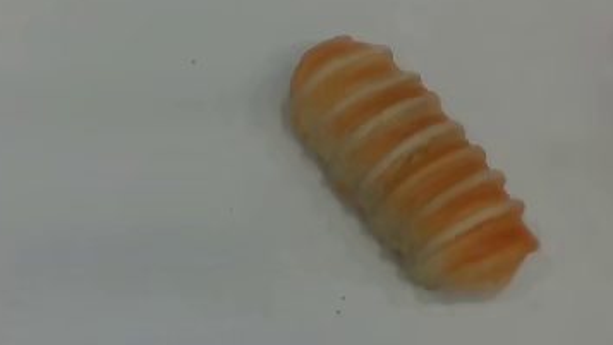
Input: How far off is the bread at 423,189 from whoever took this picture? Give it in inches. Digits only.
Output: 18.4
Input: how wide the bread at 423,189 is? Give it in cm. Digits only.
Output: 6.2
